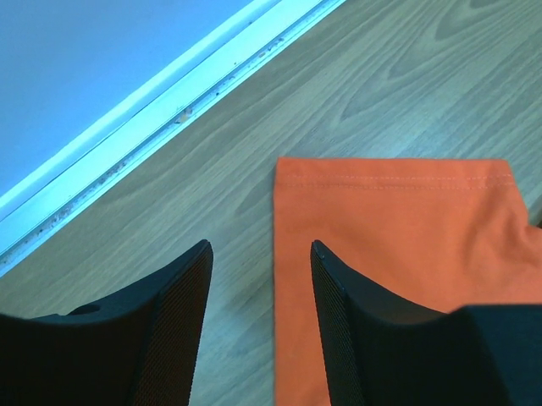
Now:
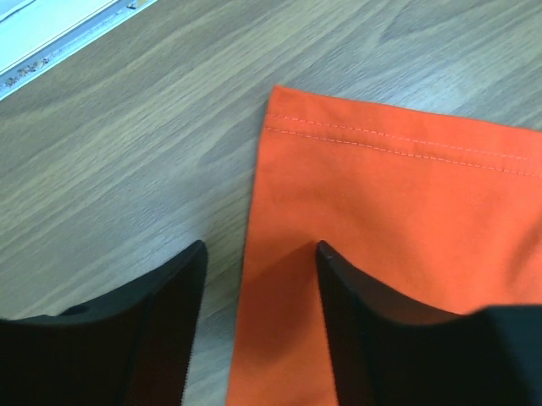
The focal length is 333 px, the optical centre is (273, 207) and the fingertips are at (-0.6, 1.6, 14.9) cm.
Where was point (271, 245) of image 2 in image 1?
[291, 263]
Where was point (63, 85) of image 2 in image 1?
[143, 177]
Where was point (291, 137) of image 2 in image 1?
[294, 188]
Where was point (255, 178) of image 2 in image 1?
[274, 218]
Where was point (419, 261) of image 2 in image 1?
[396, 259]
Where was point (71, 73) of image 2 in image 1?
[147, 169]
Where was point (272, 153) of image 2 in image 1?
[282, 200]
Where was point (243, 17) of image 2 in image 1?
[251, 119]
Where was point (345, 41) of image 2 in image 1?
[318, 122]
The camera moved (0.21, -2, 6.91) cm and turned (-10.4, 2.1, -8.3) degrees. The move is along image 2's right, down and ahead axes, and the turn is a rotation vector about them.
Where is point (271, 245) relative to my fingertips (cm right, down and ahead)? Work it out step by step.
Match in image 1: (291, 263)
Lens distortion: small
With the camera's turn undone = (291, 263) rotated by (10.4, -2.1, 8.3) degrees = (275, 203)
Shift in y = 203 - 245 = -42 px
Pixels from centre = 203 - 207 = -4 px
Depth = (focal length * move down - pixels from centre * move ahead) / shift = (333 * (-2) - (-4) * 6.91) / (-42) = (-666 - (-27.64)) / (-42) = -638.36 / (-42) = 15.2 cm
Right of the camera = (x - centre x) * depth / focal length = (271 - 273) * 15.2 / 333 = -0.1 cm
Down from the camera = (y - centre y) * depth / focal length = (245 - 207) * 15.2 / 333 = 1.7 cm
Offset = (right, down, depth) - fingertips = (-0.1, 1.7, 15.2) - (-0.6, 1.6, 14.9) = (0.5, 0.1, 0.3) cm
Would closing now pinch that exact spot? yes
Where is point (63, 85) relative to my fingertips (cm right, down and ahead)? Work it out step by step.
Match in image 1: (143, 177)
Lens distortion: small
With the camera's turn undone = (143, 177) rotated by (10.4, -2.1, 8.3) degrees = (134, 93)
Shift in x = 134 - 63 = 71 px
Pixels from centre = 134 - 273 = -139 px
Depth = (focal length * move right - pixels from centre * move ahead) / shift = (333 * 0.21 - (-139) * 6.91) / 71 = (69.93 - (-960.49)) / 71 = 1030.42 / 71 = 14.5 cm
Right of the camera: about -9.3 cm
Down from the camera: about -5.4 cm
Offset = (right, down, depth) - fingertips = (-9.3, -5.4, 14.5) - (-0.6, 1.6, 14.9) = (-8.7, -7.0, -0.4) cm
Would closing now pinch that exact spot? no
